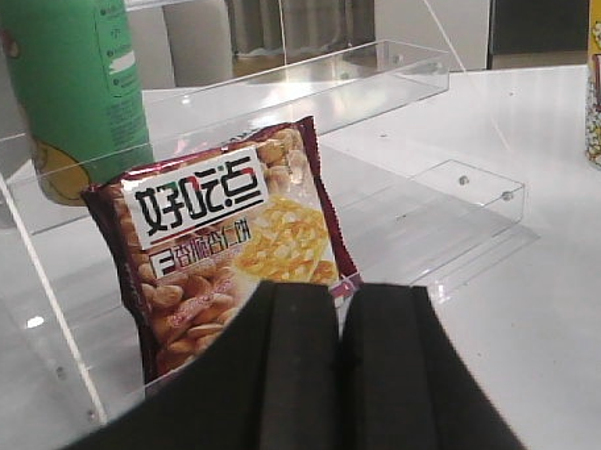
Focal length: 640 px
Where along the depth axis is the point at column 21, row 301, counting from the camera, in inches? approx. 19.0 in
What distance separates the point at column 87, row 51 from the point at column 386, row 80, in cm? approx. 22.7 cm
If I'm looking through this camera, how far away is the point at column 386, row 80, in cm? approx. 48.3 cm
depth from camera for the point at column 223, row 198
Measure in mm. approx. 364 mm
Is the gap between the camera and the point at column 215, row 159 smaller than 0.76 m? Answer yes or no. yes
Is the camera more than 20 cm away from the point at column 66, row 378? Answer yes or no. yes
